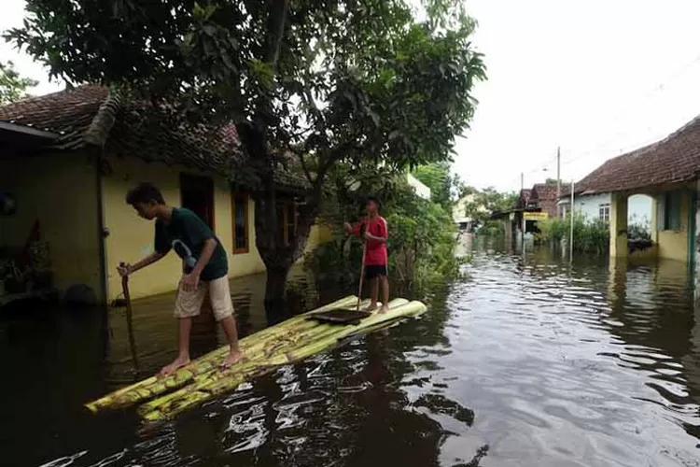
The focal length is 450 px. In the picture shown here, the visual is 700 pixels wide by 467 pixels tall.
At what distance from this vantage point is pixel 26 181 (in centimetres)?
855

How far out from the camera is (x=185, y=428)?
11.0ft

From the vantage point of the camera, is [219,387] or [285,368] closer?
[219,387]

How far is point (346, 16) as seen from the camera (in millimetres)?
7805

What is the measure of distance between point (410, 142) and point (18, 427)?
5.23 metres

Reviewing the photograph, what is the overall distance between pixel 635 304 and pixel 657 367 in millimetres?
3618

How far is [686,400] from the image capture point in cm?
383

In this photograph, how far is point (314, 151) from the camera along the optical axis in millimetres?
7789

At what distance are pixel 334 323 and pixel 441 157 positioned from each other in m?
3.07

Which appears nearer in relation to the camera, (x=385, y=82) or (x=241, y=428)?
(x=241, y=428)

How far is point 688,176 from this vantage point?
37.0 feet

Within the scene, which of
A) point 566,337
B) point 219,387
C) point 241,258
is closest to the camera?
point 219,387

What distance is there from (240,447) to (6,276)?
22.8 feet

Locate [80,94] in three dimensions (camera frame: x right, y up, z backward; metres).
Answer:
(-6.21, 3.20, -10.41)

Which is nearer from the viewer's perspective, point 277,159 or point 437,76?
point 437,76

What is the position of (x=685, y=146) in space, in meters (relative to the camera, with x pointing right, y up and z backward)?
(10.61, 2.76, -14.28)

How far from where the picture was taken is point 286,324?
571 cm

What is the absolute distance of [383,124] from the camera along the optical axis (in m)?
6.38

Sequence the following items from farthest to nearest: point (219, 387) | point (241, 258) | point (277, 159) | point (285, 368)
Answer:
point (241, 258) > point (277, 159) > point (285, 368) > point (219, 387)

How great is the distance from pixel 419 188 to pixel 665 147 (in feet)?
34.6

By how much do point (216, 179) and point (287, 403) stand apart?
8179mm

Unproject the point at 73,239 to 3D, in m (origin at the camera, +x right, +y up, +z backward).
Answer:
(-5.00, -0.11, -8.16)

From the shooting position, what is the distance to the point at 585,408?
12.1ft
